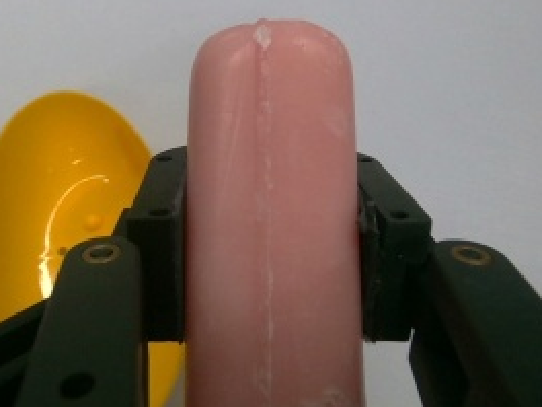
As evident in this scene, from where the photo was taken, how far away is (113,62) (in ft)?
0.79

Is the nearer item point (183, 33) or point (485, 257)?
point (485, 257)

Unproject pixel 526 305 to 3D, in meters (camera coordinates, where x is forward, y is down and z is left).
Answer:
(0.066, 0.014, -0.036)

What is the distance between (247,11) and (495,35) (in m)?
0.14

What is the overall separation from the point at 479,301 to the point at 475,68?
0.23m

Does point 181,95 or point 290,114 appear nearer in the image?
point 290,114

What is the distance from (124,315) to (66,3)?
0.25 metres

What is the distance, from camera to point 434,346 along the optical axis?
0.250 feet

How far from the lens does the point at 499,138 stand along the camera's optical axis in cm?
24.3

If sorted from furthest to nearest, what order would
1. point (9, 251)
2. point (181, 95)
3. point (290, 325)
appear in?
1. point (181, 95)
2. point (9, 251)
3. point (290, 325)

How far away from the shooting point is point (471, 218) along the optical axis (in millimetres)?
227

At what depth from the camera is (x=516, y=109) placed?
0.820 feet

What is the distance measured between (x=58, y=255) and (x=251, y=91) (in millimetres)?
136

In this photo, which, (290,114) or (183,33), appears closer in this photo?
(290,114)

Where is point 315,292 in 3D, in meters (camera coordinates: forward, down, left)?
(0.079, 0.016, -0.007)

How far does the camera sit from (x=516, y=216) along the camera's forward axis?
0.23 metres

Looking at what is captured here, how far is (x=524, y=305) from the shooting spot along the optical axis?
0.07 metres

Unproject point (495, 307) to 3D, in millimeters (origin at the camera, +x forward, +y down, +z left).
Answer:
(65, 14, -31)

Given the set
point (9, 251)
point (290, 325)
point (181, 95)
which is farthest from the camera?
point (181, 95)

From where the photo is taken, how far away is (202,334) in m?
0.08

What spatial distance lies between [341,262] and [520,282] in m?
0.03

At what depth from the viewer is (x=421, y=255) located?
0.264 ft
